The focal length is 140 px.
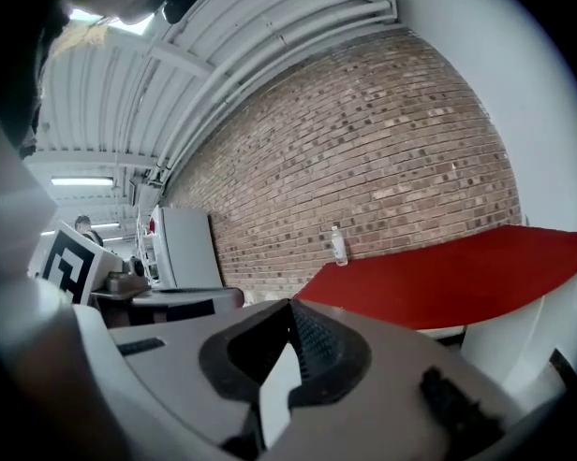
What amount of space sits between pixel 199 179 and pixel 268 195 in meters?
1.30

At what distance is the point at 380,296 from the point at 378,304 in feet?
0.13

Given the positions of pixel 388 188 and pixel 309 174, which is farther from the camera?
pixel 309 174

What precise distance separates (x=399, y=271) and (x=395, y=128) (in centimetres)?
82.3

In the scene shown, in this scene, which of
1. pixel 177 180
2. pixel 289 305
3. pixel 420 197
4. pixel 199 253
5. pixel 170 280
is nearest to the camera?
pixel 289 305

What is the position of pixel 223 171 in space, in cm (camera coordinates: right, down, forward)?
(-71.7, -65.0, 141.4)

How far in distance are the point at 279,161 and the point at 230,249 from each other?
100.0cm

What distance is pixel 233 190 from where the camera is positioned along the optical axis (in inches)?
52.77

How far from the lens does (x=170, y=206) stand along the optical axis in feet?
8.04

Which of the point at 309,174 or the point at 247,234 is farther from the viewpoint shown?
the point at 247,234

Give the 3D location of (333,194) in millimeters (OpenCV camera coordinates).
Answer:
(289, -233, 862)

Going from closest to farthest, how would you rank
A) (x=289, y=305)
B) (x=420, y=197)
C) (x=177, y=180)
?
(x=289, y=305) < (x=420, y=197) < (x=177, y=180)

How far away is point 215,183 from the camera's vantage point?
4.913ft

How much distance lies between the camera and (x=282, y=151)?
102.2 centimetres

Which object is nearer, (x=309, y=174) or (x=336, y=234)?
(x=336, y=234)

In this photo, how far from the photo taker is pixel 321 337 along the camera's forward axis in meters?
0.06

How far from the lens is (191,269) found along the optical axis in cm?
125.1

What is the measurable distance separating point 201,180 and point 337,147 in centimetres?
171.4

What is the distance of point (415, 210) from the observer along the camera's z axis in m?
0.63

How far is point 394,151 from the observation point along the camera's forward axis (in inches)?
25.44

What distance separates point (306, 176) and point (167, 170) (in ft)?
8.09

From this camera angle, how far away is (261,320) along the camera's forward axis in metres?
0.07

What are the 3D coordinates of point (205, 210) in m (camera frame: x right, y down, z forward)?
(-1.059, -0.251, 1.652)
